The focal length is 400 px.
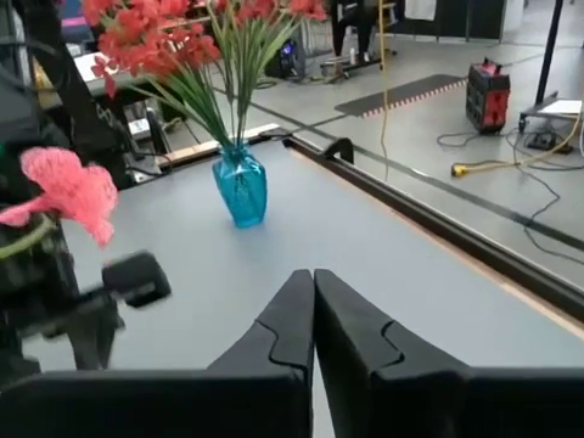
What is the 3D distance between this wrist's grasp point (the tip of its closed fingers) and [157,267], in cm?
21.7

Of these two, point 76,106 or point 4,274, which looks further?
point 76,106

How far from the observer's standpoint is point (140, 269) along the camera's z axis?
289 mm

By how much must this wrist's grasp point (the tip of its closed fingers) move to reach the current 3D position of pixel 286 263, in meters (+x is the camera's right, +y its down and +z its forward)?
(-0.014, 0.040, 0.418)

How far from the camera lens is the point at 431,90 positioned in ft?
15.476

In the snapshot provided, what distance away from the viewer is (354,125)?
4.046 metres

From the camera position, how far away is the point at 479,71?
3.546 metres

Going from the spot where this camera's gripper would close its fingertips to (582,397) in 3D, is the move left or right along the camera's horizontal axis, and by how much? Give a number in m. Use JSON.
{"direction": "right", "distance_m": 0.019}

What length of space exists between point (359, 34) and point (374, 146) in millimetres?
2947

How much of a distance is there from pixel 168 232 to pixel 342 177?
12.92 inches

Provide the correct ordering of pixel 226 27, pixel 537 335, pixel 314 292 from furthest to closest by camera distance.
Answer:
pixel 226 27 → pixel 537 335 → pixel 314 292

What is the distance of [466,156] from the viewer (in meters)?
3.106

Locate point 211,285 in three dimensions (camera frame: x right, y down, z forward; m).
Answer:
(-0.104, 0.085, 0.503)

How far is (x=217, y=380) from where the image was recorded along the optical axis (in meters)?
0.034

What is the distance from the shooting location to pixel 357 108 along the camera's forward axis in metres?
4.529

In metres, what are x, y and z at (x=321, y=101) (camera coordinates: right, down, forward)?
(0.368, -1.471, 4.967)

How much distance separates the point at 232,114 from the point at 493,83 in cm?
343.4

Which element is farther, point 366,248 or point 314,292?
point 366,248

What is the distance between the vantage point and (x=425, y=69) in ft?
17.941

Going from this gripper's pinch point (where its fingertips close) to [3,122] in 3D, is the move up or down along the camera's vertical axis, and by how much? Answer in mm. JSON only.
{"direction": "up", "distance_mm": 102}

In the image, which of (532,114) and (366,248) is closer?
(366,248)

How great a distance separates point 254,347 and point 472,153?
134.78 inches

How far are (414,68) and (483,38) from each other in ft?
4.094

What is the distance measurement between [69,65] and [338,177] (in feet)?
1.528

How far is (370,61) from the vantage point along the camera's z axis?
20.011 feet

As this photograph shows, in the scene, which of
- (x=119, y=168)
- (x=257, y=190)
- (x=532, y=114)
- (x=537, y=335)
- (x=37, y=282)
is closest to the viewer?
(x=37, y=282)

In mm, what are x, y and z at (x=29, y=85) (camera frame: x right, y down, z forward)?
(-246, -125, 358)
